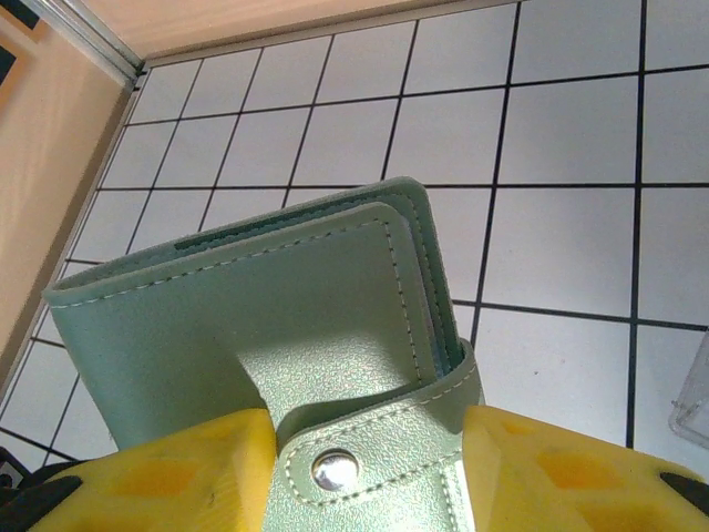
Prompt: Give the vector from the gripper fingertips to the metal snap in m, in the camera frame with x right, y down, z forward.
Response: (-0.006, 0.005, -0.007)

